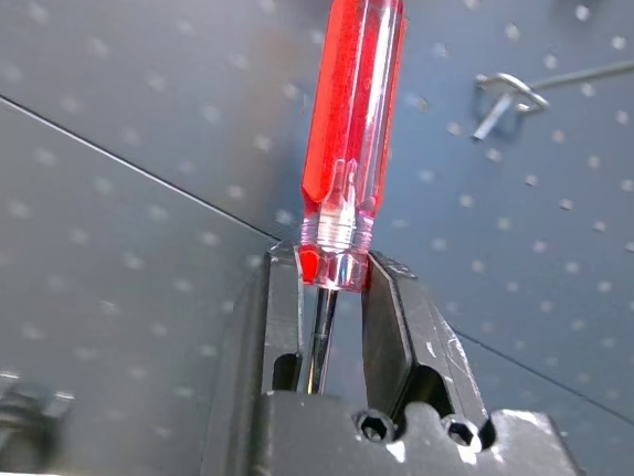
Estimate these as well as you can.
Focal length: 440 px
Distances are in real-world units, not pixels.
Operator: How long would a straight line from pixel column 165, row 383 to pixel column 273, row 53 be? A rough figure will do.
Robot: 157 mm
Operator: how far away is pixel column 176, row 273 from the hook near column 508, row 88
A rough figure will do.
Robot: 169 mm
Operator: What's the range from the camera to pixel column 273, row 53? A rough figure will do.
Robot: 181 mm
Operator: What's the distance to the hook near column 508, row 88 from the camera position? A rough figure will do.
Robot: 198 mm
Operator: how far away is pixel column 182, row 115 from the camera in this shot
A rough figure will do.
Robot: 180 mm
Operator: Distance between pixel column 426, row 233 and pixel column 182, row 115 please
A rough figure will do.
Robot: 121 mm
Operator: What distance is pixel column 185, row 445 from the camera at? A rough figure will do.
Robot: 213 mm
